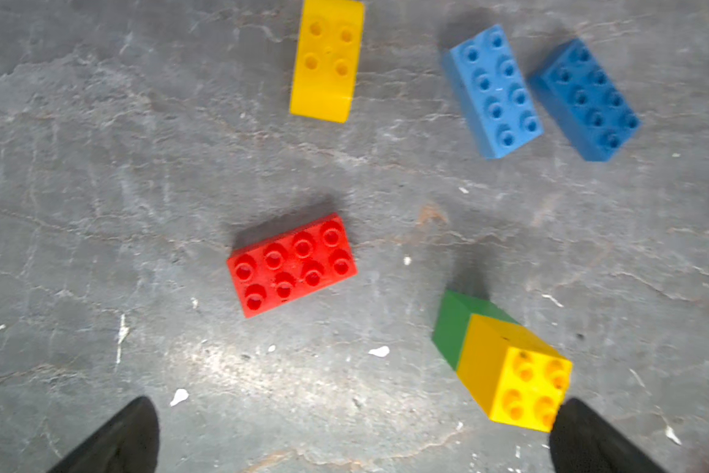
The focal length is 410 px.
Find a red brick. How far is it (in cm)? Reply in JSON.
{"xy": [292, 264], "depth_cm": 21.7}
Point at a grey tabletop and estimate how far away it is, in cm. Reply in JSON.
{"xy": [256, 368], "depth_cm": 23.7}
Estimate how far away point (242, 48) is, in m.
0.22
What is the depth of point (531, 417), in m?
0.18
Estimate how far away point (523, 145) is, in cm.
25.5
